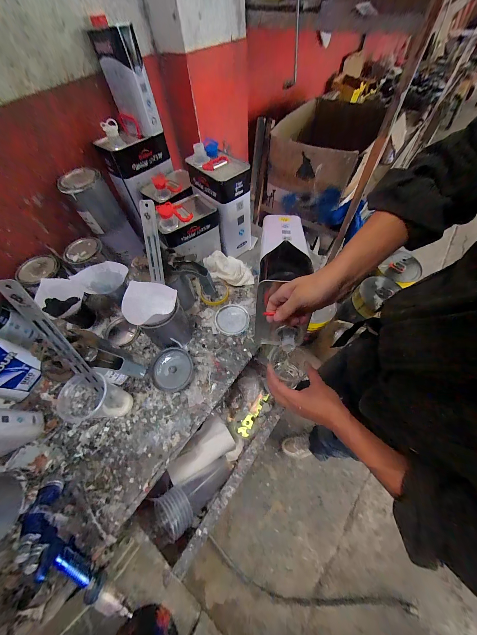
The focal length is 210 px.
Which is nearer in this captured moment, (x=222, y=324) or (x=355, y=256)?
(x=355, y=256)

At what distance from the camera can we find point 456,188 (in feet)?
0.846

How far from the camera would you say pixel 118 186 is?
61.2cm

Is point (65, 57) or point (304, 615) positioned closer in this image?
point (65, 57)

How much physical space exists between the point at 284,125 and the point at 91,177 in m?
0.818

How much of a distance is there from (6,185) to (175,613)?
1.554 meters

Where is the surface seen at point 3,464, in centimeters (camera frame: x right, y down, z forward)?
(-50.3, 31.6, 45.2)

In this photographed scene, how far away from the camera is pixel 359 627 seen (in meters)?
0.851

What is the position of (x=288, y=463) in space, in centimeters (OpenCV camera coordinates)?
(25.1, 73.6, 106.6)

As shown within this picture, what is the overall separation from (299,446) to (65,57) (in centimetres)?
154.8

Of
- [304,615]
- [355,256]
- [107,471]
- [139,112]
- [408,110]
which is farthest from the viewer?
[408,110]

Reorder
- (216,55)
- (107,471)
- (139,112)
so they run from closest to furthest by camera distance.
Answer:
1. (107,471)
2. (139,112)
3. (216,55)

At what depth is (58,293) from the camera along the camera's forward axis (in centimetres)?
55.1

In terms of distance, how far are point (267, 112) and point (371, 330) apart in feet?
3.968

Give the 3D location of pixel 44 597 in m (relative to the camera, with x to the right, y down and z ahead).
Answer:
(-0.325, 0.469, 0.354)

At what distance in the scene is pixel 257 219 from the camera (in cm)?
107.7

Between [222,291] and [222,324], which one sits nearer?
[222,324]

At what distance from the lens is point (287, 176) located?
0.861 m

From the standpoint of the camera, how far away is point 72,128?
0.518 meters

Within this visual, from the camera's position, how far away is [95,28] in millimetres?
459

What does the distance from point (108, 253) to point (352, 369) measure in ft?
2.652

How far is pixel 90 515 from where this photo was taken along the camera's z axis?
1.310ft

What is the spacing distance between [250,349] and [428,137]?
2613 millimetres
